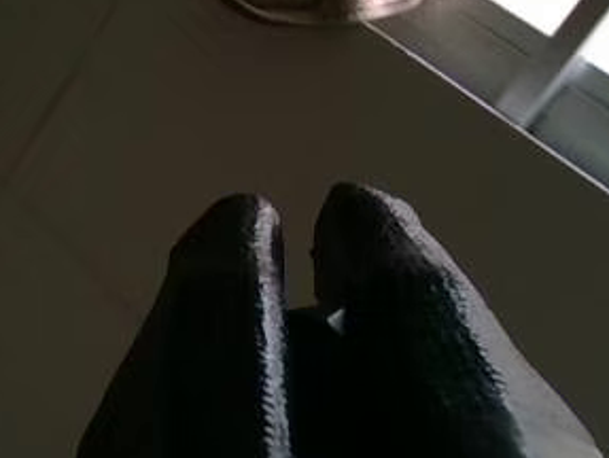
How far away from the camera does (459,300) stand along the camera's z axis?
71 millimetres

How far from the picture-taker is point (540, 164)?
1.565ft

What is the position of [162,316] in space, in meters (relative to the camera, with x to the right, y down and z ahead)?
(-0.012, 0.007, 0.073)

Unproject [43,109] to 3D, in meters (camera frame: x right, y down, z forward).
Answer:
(-0.202, -0.092, 0.645)

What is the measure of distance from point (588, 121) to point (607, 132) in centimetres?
1.3

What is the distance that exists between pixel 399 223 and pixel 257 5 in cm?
46.6

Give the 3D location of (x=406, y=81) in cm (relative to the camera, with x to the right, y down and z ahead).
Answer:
(5.8, -8.6, 50.3)

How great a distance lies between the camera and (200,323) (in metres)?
0.069

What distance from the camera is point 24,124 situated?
0.658 m

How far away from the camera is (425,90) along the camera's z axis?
1.640ft

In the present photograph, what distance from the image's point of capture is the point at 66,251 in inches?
24.44

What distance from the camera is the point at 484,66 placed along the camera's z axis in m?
0.559

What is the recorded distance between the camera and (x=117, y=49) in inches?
23.66

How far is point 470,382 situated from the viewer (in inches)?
2.56
